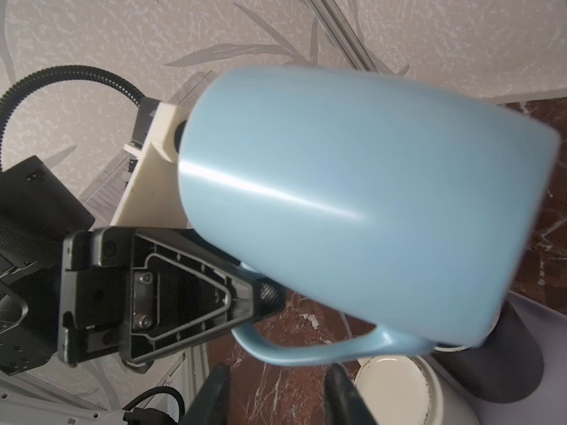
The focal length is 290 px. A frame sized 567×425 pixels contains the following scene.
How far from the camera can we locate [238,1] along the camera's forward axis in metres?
0.61

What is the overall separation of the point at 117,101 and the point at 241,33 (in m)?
0.29

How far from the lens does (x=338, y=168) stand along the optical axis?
7.5 centimetres

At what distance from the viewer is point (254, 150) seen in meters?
0.09

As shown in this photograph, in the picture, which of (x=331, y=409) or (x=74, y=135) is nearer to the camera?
(x=331, y=409)

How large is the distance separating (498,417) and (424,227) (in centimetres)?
29.4

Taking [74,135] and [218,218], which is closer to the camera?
[218,218]

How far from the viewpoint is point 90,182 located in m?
0.58

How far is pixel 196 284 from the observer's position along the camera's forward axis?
0.540 ft

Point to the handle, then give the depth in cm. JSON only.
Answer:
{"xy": [316, 350], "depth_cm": 11.8}

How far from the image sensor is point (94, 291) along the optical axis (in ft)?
0.48

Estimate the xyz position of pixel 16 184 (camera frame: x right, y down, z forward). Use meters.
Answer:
(-0.170, -0.017, 0.175)

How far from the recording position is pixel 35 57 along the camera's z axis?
50.6 centimetres

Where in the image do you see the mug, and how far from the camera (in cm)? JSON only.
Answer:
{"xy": [361, 202], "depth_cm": 7.3}

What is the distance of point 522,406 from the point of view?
25.4 centimetres

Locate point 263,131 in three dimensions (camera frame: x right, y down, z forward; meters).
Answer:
(-0.006, -0.022, 0.085)

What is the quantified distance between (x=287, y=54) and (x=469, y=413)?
667 mm

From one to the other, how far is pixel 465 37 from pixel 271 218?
0.59m

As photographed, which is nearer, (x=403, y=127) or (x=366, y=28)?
(x=403, y=127)
